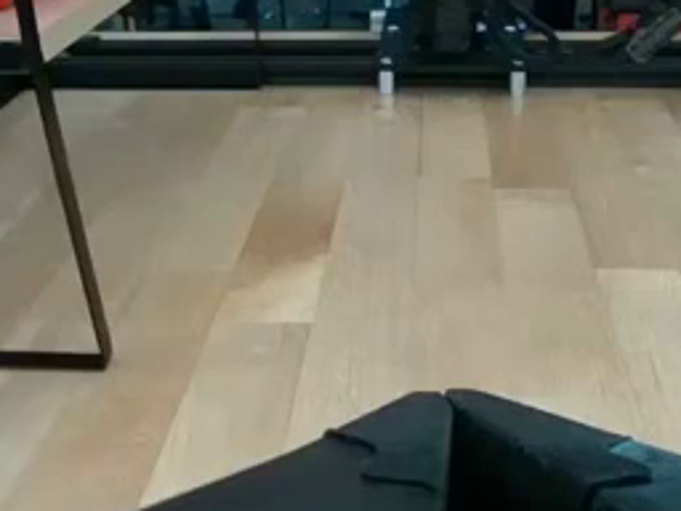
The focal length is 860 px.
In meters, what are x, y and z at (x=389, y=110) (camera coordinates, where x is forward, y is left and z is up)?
(0.678, -0.039, 0.113)

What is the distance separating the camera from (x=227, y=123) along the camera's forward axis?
2.178 ft

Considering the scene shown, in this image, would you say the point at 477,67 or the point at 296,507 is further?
the point at 477,67

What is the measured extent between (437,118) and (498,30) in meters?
0.108

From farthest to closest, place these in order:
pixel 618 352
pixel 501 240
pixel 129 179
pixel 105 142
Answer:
pixel 105 142, pixel 129 179, pixel 501 240, pixel 618 352

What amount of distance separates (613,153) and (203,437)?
374 millimetres

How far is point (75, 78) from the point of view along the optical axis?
0.760 m

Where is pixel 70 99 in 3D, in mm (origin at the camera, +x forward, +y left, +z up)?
(720, 222, 128)

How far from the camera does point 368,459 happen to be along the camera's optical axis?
73mm

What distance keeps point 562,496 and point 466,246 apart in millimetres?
411

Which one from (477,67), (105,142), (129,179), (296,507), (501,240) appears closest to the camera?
(296,507)

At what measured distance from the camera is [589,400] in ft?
1.156

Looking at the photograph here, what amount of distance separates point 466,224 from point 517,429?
0.421m

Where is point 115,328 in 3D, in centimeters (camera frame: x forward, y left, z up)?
(41.3, 10.7, -3.5)

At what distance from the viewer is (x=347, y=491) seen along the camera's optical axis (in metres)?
0.064

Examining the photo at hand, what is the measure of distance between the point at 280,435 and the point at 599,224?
9.80 inches

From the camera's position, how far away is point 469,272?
1.472 ft

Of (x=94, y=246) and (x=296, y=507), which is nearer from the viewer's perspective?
(x=296, y=507)

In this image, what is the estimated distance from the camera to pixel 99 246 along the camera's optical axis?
49.0cm

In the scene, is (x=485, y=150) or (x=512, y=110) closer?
(x=485, y=150)

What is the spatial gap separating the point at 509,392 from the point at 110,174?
33.4 cm

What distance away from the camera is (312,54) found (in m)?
0.761

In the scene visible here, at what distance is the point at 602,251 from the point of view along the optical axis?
18.32 inches
